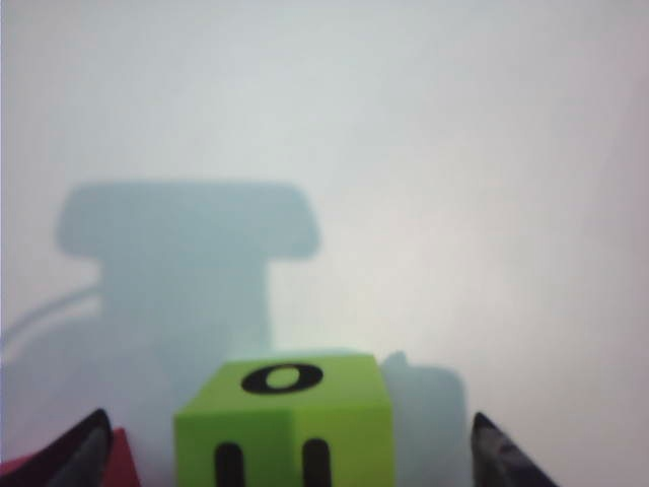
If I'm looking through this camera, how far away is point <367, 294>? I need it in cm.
15.4 centimeters
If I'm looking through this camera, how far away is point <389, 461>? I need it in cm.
10.5 centimeters
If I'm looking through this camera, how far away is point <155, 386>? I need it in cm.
15.5 centimeters
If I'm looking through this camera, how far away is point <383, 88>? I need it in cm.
15.3 centimeters
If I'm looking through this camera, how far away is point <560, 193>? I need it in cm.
15.3 centimeters
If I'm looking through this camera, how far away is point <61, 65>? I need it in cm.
15.4 centimeters
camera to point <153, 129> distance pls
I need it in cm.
15.4 centimeters
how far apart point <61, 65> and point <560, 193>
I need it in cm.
17.1 centimeters
